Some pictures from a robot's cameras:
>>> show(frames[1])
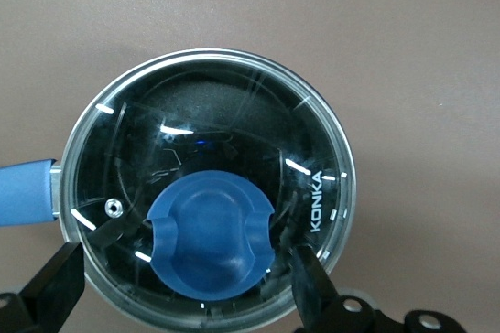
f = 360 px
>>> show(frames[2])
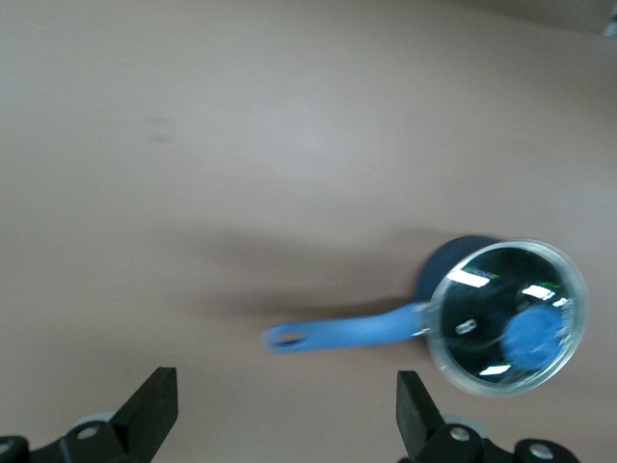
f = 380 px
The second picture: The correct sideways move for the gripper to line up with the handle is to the right.
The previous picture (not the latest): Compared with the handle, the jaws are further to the right in the image.
